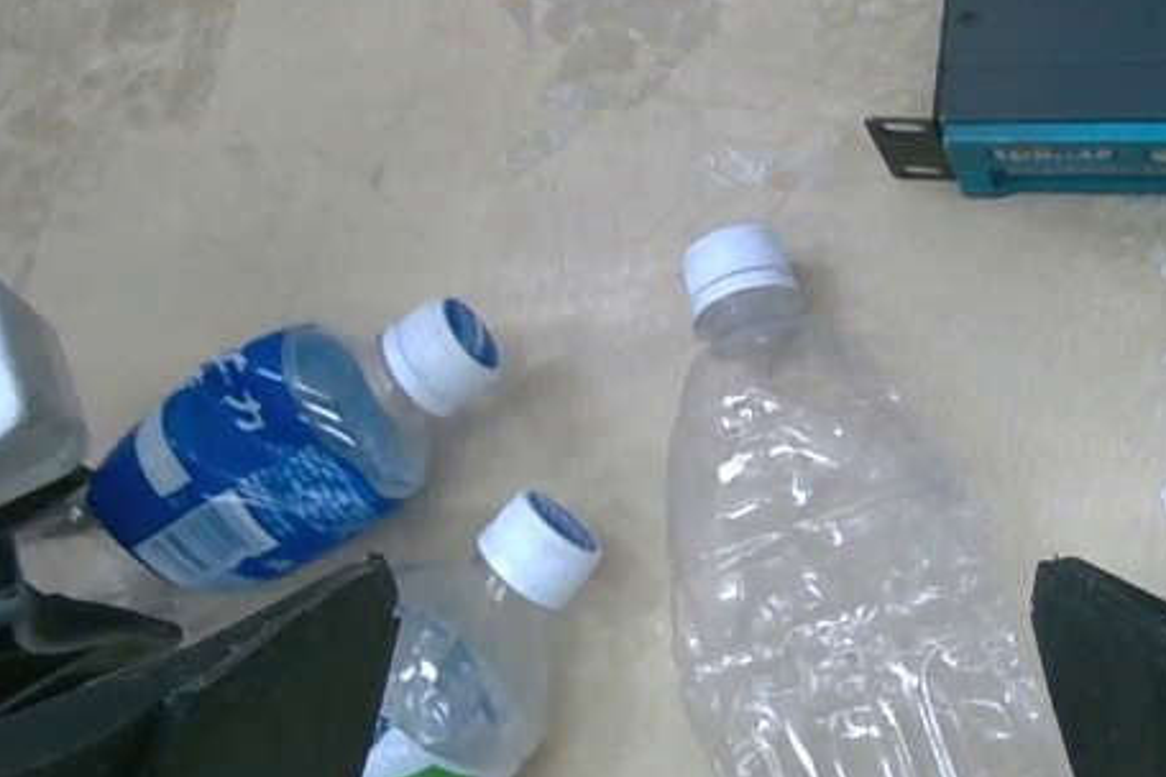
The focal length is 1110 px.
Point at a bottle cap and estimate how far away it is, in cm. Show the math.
Location: (737, 256)
Edges: (687, 279), (782, 251)
Span in pixels = sqrt((782 - 687)^2 + (279 - 251)^2) = 99 px
Physical span: about 2.8 cm
Depth = focal length * physical span / span in pixels = 1110 * 2.8 / 99 = 31.4 cm
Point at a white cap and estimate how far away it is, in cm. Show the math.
Location: (540, 550)
Edges: (498, 516), (582, 583)
Span in pixels = sqrt((582 - 498)^2 + (583 - 516)^2) = 107 px
Physical span: about 2.9 cm
Depth = focal length * physical span / span in pixels = 1110 * 2.9 / 107 = 30.1 cm
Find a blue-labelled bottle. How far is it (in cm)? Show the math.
Location: (269, 461)
Edges: (121, 545), (485, 327)
Span in pixels = sqrt((485 - 121)^2 + (545 - 327)^2) = 424 px
Physical span: about 11.7 cm
Depth = focal length * physical span / span in pixels = 1110 * 11.7 / 424 = 30.6 cm
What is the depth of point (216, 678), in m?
0.096
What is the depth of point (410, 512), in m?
0.364
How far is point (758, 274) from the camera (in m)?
0.309
